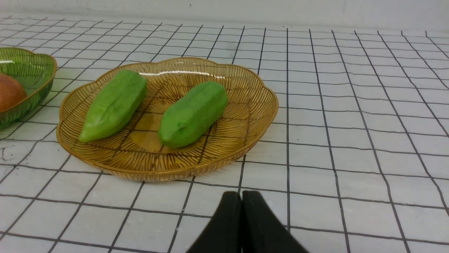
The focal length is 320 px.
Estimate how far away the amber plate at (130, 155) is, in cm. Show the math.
Actual span ≈ 23.9 cm
Edge pixels: (56, 134), (278, 105)
Apparent span = √((278 - 56)² + (134 - 105)²) = 224 px
Depth = focal length · actual span / apparent span = 320 · 23.9 / 224 = 34.1 cm
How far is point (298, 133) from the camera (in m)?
0.394
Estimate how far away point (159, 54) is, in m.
0.590
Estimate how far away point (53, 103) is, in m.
0.453
